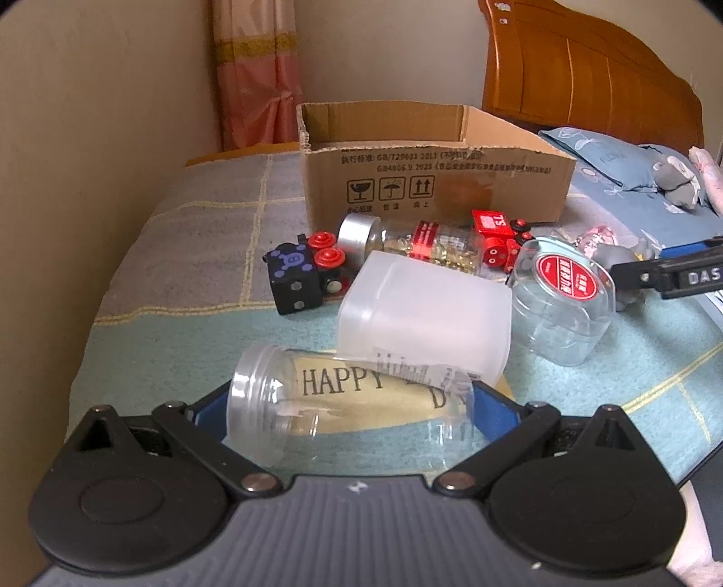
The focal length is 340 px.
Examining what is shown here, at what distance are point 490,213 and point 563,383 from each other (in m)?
0.148

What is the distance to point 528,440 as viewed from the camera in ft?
0.237

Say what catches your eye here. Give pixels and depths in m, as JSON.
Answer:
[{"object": "red toy train", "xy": [497, 237], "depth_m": 0.235}, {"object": "red label", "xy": [569, 277], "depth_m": 0.179}, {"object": "black cube", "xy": [294, 285], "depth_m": 0.197}, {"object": "frosted white tub", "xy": [427, 323], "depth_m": 0.151}, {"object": "capsule bottle", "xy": [420, 242], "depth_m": 0.197}]

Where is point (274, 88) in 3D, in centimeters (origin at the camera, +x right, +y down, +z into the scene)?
(-22.1, -56.5, 73.7)

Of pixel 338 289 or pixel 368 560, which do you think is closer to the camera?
pixel 368 560

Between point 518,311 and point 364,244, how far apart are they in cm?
10.3

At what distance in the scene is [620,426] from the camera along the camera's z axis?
0.070 m

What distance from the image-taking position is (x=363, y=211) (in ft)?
0.817

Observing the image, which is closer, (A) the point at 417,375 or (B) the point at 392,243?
(A) the point at 417,375

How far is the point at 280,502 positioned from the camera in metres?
0.053

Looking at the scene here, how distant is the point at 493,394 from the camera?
0.114m

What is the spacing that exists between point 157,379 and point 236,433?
0.089 meters

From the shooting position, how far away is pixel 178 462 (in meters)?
0.060

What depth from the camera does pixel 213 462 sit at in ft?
0.213

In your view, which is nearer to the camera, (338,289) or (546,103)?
(338,289)

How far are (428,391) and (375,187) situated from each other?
149 mm

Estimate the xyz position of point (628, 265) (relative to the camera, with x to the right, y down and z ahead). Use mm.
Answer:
(180, -25, 170)

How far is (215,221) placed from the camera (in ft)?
0.951
